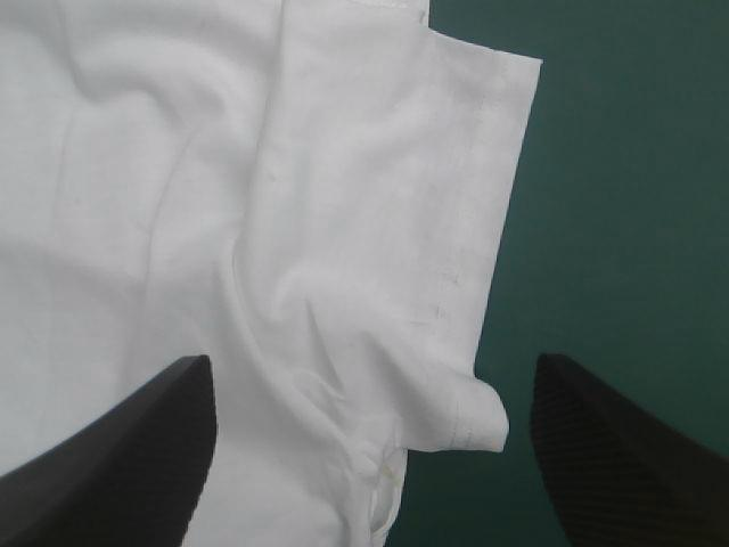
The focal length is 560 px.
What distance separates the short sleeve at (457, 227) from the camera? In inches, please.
9.9in

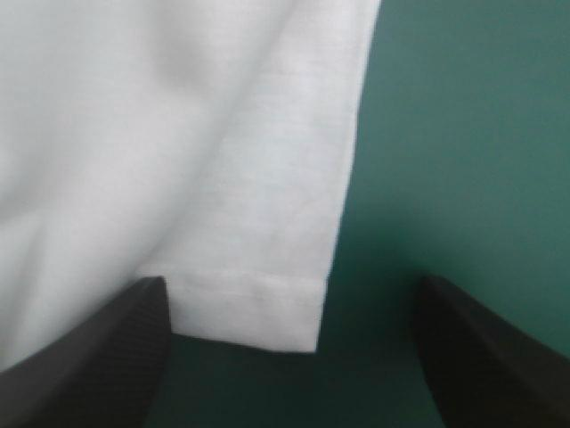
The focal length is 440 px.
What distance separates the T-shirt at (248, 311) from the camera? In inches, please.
5.0in

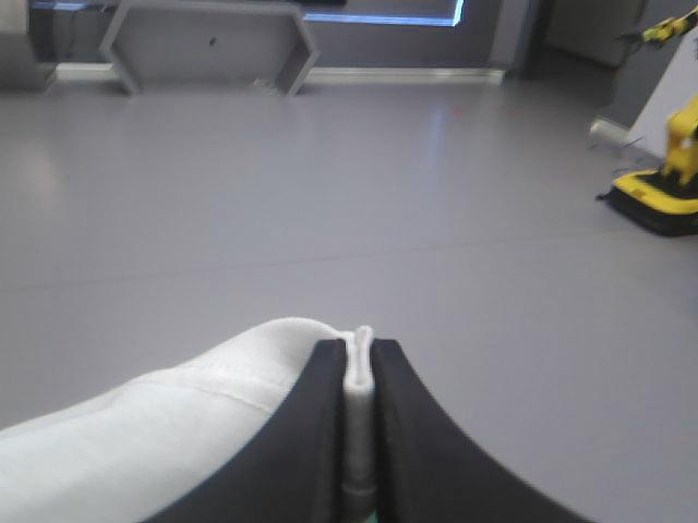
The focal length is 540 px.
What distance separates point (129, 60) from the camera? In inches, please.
99.3in

